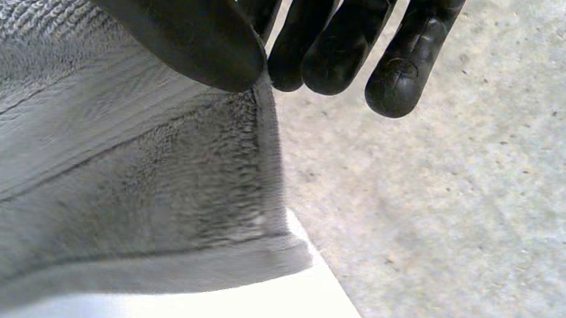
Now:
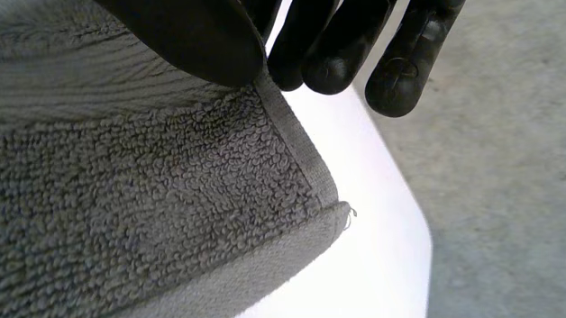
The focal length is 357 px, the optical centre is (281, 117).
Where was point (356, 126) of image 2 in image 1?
[329, 311]
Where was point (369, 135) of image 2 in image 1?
[344, 316]
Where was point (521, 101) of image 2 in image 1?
[470, 282]
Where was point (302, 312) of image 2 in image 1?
out of view
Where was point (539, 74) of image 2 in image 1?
[478, 258]
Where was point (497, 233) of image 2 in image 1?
out of view
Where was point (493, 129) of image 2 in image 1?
[453, 307]
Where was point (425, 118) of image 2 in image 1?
[393, 295]
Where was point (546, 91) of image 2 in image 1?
[488, 273]
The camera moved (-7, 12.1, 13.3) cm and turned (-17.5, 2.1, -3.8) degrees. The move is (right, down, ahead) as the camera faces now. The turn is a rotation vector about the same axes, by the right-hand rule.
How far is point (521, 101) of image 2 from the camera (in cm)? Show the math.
In image 1: (470, 282)
Lens distortion: small
Without the rotation = (470, 282) rotated by (17.5, -2.1, 3.8) degrees = (431, 171)
Disparity in x = 431 − 521 = -90 px
Pixels from centre = 431 − 281 = 150 px
Depth = (focal length × move right − pixels from centre × move ahead) ÷ disparity = (357 × (-7) − 150 × 13.3) ÷ (-90) = (-2499 − 1995) ÷ (-90) = -4494 ÷ (-90) = 49.9 cm
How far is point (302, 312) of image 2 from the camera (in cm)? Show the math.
In image 1: out of view, so can't triangulate
Depth by eye ≈ 26.3 cm
